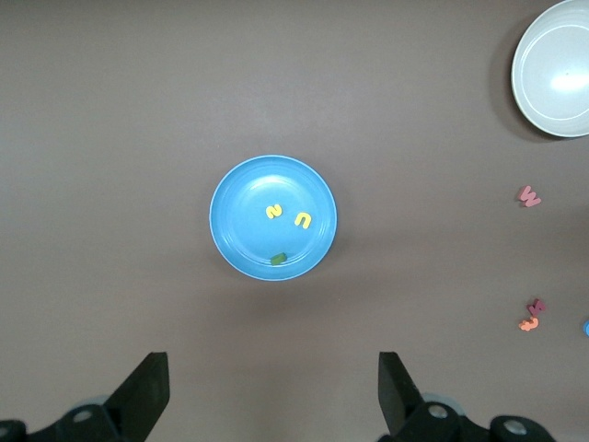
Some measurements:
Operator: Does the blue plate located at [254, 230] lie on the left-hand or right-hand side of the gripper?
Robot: left
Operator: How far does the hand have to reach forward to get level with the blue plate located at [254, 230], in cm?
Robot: ~41.2 cm
